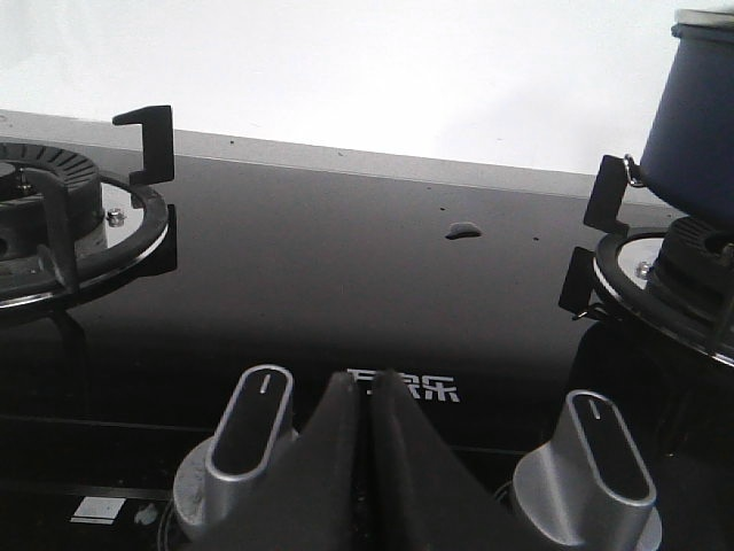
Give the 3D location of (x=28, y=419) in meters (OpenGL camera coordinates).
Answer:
(-0.119, -0.058, -0.200)

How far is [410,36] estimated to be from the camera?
51.6 cm

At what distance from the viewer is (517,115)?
0.549 meters

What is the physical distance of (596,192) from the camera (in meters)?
0.384

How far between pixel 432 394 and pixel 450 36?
0.384m

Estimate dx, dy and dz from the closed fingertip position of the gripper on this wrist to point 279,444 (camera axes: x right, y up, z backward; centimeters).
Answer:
(-2.3, -1.8, -3.4)

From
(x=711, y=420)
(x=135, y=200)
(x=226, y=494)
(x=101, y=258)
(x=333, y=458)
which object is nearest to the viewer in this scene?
(x=333, y=458)

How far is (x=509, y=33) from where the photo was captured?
516 mm

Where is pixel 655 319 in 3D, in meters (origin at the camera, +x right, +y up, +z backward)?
(0.149, -0.035, -0.295)

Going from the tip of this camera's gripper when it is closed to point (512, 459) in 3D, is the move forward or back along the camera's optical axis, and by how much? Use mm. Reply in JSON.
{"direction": "forward", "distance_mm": 88}

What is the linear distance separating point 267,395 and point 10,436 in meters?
0.098

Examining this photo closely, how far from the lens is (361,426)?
99mm

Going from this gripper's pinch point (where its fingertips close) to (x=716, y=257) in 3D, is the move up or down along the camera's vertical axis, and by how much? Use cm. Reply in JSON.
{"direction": "up", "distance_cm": 3.0}

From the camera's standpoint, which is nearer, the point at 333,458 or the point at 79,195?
the point at 333,458

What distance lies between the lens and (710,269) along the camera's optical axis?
30.0cm

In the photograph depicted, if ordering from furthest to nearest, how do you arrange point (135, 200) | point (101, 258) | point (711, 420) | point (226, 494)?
1. point (135, 200)
2. point (101, 258)
3. point (711, 420)
4. point (226, 494)

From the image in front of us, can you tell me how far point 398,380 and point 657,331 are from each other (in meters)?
0.238

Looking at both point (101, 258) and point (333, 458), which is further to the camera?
point (101, 258)

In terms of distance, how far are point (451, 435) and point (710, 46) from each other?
0.211 metres

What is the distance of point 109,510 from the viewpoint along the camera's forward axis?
6.73 inches

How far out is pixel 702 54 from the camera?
0.266 m

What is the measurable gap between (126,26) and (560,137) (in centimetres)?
41.6

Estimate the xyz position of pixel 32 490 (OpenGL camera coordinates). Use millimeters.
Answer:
(-103, -73, -175)

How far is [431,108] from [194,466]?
1.455ft

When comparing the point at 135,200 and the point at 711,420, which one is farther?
the point at 135,200

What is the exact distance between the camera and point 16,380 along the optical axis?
8.56 inches

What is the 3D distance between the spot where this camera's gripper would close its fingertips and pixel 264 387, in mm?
59
